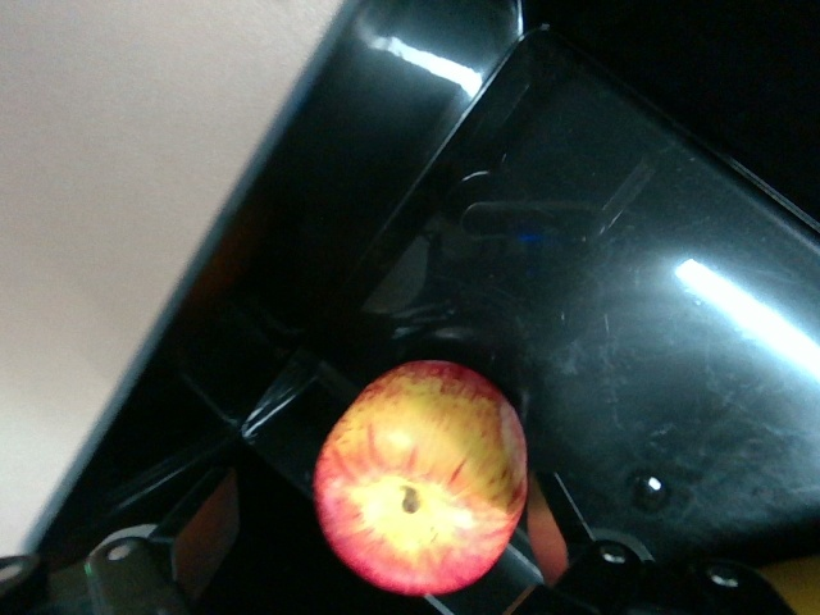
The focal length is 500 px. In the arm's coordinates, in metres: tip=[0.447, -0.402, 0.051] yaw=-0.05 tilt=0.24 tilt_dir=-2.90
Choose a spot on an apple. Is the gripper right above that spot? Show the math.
Apple: at (419, 479)
Spot straight below the gripper: (382, 500)
Gap right in the image ≈ 0.017 m
Gap up in the image ≈ 0.018 m
Image right, in the arm's axes = (cos(yaw), sin(yaw)) = (cos(-0.05), sin(-0.05)) = (0.999, -0.050)
Image up, in the arm's axes = (-sin(yaw), cos(yaw)) = (0.050, 0.999)
Move = gap right × image right + gap up × image up = 0.017 × (0.999, -0.050) + 0.018 × (0.050, 0.999) = (0.018, 0.017) m
New position = tip + move = (0.447, -0.402) + (0.018, 0.017) = (0.465, -0.385) m
Distance to move = √(0.018² + 0.017²) = 0.025 m
Lined up (within 0.02 m)? 0.025 ≥ 0.02, so no
